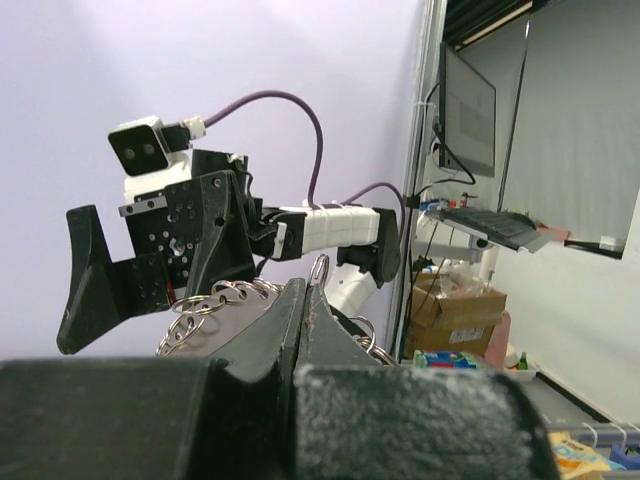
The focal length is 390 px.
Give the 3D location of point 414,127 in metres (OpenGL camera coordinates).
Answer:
(0.196, 0.237, -0.797)

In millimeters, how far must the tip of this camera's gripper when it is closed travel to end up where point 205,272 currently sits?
143

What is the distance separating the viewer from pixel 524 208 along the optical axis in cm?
326.7

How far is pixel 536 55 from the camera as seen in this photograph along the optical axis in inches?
126.26

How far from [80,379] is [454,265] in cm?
131.9

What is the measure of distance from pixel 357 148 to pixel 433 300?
433 millimetres

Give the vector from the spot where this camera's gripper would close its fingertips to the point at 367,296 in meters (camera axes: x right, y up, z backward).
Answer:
(0.087, -0.069, -0.500)

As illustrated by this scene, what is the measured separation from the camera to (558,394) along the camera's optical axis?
2.565 metres

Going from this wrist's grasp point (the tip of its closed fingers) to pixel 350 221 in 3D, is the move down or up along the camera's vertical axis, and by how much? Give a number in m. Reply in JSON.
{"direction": "up", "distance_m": 0.050}

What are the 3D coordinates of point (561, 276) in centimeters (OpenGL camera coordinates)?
(165.5, -21.8, -264.8)

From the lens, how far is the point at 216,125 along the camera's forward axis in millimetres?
768

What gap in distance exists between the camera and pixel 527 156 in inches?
128.37

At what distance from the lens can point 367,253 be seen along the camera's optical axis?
0.639 meters

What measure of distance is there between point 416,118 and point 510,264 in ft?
9.038

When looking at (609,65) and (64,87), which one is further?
(609,65)

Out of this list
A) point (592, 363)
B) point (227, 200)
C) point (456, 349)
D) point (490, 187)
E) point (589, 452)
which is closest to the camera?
point (227, 200)

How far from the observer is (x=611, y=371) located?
224.5 centimetres

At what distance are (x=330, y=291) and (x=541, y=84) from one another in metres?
3.390

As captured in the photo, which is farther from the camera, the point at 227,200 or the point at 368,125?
the point at 368,125

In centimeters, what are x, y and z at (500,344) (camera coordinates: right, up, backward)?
(61.4, -33.6, -131.3)

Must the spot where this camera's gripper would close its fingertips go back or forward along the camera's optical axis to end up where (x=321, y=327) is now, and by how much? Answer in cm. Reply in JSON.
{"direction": "back", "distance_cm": 5.3}

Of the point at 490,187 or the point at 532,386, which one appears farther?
the point at 490,187

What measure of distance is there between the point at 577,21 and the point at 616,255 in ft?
5.931

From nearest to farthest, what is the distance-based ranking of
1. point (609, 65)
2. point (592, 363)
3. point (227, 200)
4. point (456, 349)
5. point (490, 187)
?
point (227, 200)
point (456, 349)
point (592, 363)
point (609, 65)
point (490, 187)

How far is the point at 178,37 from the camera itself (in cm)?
72.8

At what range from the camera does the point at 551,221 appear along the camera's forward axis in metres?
2.975

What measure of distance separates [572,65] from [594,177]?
0.902m
